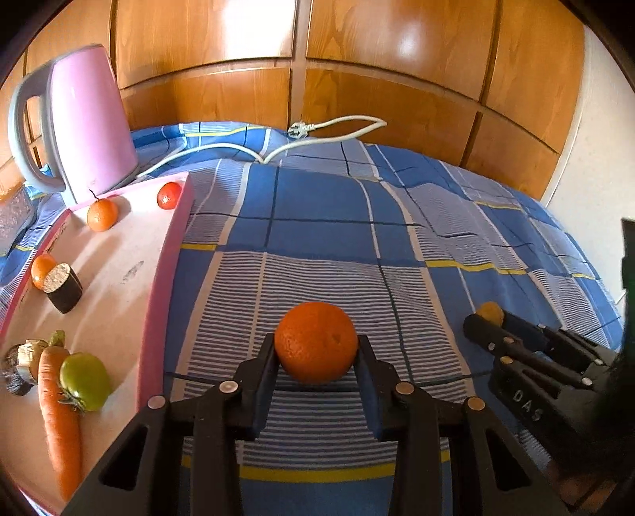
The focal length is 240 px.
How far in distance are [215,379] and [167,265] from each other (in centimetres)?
8.2

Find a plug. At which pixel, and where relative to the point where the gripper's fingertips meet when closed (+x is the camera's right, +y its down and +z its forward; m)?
(298, 129), offset (-0.031, -0.301, 0.252)

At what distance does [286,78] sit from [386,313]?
419 mm

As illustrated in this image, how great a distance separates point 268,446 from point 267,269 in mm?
122

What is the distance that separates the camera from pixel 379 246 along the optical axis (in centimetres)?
21.8

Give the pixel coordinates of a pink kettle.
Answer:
(89, 118)

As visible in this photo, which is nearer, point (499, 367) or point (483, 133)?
point (499, 367)

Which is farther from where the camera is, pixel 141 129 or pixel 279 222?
pixel 141 129

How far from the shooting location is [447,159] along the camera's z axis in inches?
17.42

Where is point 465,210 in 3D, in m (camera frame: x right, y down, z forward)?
(0.215, -0.095, 0.291)

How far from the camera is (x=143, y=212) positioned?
0.21 metres

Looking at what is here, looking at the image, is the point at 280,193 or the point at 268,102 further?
the point at 268,102

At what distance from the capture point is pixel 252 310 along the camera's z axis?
0.15 metres

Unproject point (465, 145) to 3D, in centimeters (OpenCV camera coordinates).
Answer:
(33.7, -29.4, 41.3)

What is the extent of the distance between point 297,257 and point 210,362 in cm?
10.5

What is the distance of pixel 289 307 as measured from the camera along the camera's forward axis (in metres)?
0.16

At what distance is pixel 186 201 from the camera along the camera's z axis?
0.20 meters

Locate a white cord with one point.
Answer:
(222, 145)

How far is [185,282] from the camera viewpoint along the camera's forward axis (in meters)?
0.16

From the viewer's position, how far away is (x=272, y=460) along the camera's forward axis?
9.2 cm
